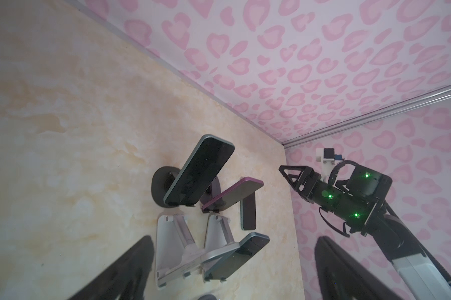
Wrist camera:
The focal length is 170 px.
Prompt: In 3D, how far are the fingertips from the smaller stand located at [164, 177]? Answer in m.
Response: 0.301

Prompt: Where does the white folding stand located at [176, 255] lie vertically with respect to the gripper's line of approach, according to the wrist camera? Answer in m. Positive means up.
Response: -0.239

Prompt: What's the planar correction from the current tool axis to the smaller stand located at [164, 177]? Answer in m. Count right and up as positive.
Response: [-0.144, -0.121]

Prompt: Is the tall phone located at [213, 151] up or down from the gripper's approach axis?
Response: down

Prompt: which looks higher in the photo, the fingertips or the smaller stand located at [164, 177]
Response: the smaller stand located at [164, 177]

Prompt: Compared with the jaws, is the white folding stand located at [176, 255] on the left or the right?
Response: left

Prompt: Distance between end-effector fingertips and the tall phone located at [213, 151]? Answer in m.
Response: 0.193

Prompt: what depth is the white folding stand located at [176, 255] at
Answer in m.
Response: 0.335

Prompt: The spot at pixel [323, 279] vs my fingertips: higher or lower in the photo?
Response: lower

